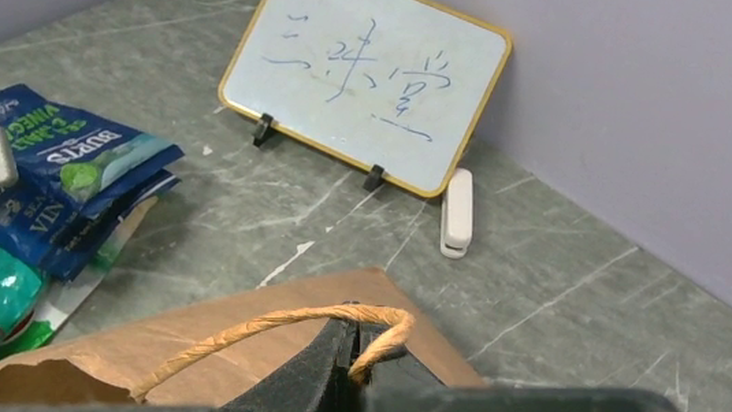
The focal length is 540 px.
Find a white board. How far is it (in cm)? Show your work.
Position in the image: (364, 69)
Edge pixels: (254, 18), (476, 120)
Size in pixels = sqrt((476 - 254)**2 + (120 - 18)**2) = 244 px
Real size ~ 29.6 cm
Depth = focal length * real size / size in pixels = 540 * 29.6 / 244 = 65.5 cm
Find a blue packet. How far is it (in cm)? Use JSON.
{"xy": [84, 158], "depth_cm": 49.9}
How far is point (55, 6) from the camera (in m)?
0.747
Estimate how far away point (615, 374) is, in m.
0.545
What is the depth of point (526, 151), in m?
0.680
